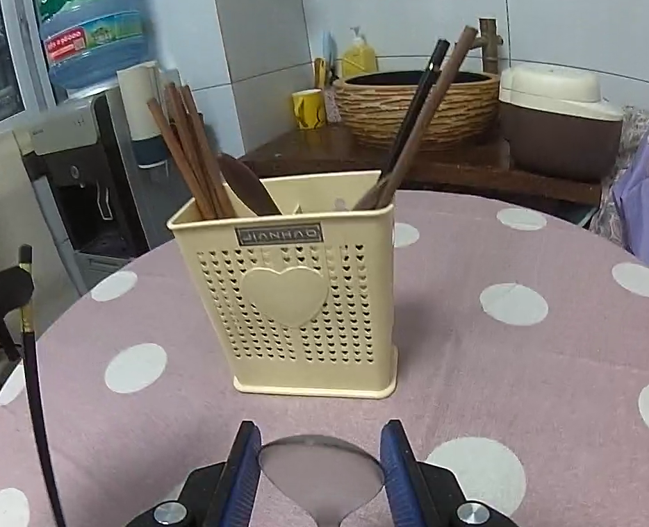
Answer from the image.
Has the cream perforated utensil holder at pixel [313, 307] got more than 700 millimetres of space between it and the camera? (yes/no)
No.

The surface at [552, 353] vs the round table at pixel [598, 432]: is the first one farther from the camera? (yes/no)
Yes.

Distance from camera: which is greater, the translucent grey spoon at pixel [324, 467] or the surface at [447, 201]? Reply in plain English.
The surface at [447, 201] sits farther back.

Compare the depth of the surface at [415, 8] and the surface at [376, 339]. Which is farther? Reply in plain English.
That would be the surface at [415, 8].

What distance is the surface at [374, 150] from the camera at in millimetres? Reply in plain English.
901 millimetres.

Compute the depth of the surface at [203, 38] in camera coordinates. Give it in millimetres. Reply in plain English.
Estimated at 912 millimetres.

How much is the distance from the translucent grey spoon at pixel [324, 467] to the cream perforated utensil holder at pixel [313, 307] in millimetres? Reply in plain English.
My estimate is 169 millimetres.

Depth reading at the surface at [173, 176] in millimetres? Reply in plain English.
I'd say 1033 millimetres.

